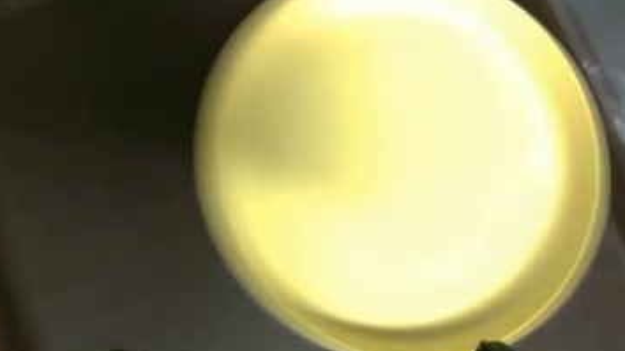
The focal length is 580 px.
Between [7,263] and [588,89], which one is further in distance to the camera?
[588,89]

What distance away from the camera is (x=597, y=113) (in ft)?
0.899

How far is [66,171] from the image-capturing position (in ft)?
0.820

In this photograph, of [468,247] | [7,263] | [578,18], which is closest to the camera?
[7,263]

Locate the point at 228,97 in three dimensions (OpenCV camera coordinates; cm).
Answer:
(-3.9, -3.6, 26.2)

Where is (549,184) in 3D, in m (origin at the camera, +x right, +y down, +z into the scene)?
(0.112, 0.004, 0.273)

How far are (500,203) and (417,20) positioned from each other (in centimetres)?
9.7

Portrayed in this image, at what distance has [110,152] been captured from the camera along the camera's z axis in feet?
0.833

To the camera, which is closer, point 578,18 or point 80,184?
point 80,184

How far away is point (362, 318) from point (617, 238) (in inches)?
5.21

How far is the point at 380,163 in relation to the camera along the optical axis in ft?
0.882

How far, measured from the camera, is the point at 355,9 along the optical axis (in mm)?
275

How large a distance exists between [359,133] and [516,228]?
0.283ft

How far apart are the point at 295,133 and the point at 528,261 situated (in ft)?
0.402

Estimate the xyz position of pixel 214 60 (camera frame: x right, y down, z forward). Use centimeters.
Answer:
(-4.6, -5.4, 26.7)

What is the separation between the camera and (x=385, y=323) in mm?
255

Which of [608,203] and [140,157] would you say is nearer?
[140,157]

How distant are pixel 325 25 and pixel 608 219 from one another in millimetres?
166

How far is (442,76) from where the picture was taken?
0.278 meters

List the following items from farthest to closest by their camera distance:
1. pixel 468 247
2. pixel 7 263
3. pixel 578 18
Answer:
pixel 578 18 → pixel 468 247 → pixel 7 263

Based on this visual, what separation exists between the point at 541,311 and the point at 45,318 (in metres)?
0.215

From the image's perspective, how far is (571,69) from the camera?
26.9 centimetres

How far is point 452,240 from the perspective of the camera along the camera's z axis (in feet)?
0.877
